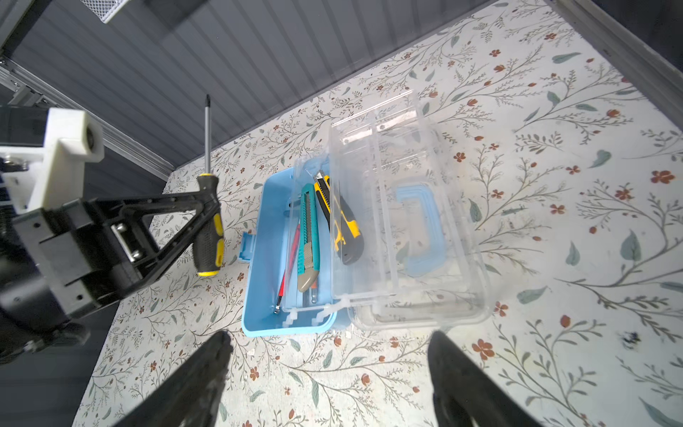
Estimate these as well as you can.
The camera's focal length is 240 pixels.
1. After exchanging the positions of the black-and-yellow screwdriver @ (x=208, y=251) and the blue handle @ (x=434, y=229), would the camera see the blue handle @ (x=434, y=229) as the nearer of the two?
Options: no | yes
yes
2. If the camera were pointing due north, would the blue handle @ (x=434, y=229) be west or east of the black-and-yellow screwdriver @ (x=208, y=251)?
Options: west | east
east
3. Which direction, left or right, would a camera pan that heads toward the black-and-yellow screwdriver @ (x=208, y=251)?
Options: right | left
left
